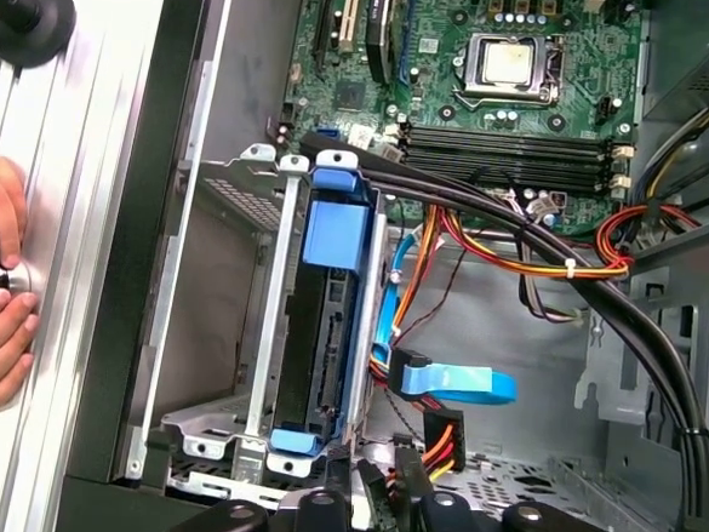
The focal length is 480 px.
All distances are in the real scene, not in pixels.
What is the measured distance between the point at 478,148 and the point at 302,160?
0.575 ft

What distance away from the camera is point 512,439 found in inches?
12.64

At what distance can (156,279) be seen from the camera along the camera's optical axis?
18.7 cm

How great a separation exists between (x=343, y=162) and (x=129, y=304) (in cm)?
10.2

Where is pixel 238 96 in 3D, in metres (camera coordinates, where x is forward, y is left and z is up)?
(0.288, 0.070, 0.102)

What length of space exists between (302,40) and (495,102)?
15.3 cm

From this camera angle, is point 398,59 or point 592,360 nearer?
point 592,360

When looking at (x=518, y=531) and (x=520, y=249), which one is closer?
(x=518, y=531)

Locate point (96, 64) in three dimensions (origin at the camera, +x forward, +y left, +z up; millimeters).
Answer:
(411, 224, 174)

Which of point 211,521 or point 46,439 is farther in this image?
point 46,439

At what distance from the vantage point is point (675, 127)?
1.102 feet

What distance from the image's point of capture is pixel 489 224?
333mm

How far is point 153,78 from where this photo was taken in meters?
0.197

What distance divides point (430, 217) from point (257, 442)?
0.508ft

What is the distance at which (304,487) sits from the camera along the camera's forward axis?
0.180 metres

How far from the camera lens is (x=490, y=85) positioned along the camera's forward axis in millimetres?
341

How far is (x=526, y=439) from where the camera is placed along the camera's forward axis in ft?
1.050

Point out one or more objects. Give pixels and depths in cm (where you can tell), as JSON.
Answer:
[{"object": "blue data plug", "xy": [453, 383]}, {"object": "cage", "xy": [274, 322], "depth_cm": 19.5}, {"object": "bench", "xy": [79, 224], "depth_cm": 39.1}, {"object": "red-and-yellow power plug", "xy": [441, 440], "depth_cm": 18.5}]
